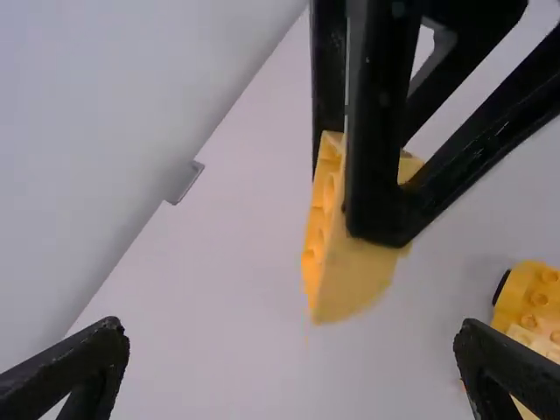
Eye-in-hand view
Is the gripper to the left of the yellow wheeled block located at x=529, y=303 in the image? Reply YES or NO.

YES

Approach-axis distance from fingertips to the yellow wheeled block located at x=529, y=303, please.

Close to 93 mm.

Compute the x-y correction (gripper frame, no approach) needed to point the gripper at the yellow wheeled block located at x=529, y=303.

The gripper should go 149 mm right and 69 mm down.

